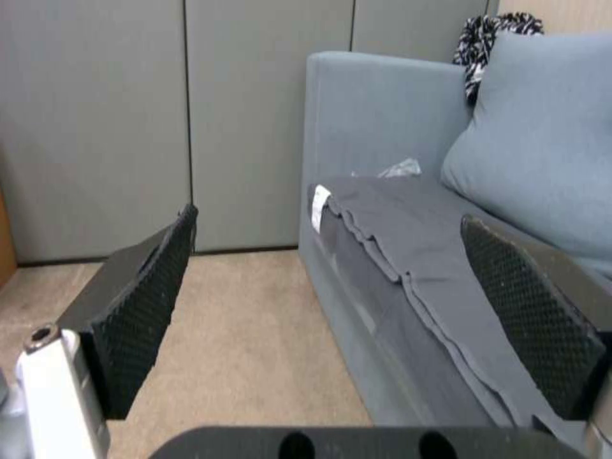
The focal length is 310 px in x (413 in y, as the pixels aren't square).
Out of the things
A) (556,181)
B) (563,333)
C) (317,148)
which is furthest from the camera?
(317,148)

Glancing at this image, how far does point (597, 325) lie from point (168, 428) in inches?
26.40

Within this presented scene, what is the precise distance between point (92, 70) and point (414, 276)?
1.011m

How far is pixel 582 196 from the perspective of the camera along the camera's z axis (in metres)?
0.610

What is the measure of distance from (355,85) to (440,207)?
0.404 meters

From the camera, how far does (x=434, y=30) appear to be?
1162 millimetres

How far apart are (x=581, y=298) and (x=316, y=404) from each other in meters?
0.637

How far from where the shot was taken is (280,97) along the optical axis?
1081 mm

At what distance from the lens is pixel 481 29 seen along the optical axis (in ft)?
3.561

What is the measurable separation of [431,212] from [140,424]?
690 millimetres

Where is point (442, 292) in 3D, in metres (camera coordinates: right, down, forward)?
(0.185, 0.066, 0.413)

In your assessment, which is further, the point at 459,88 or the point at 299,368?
the point at 459,88

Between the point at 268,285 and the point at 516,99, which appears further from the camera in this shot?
the point at 268,285

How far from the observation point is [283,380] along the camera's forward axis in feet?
2.299

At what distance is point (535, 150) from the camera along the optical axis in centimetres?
71.8

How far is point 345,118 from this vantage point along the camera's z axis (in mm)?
973

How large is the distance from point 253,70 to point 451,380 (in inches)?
36.79

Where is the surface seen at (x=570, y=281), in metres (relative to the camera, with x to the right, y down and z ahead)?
(0.070, 0.011, 0.080)

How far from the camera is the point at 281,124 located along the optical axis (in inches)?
43.49

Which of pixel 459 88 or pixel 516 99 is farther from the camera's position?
pixel 459 88

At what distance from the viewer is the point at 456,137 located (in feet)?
3.543

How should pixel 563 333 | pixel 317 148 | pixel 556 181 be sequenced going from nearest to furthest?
pixel 563 333, pixel 556 181, pixel 317 148

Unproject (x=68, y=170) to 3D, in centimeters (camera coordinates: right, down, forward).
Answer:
(-74.5, -13.4, 96.6)
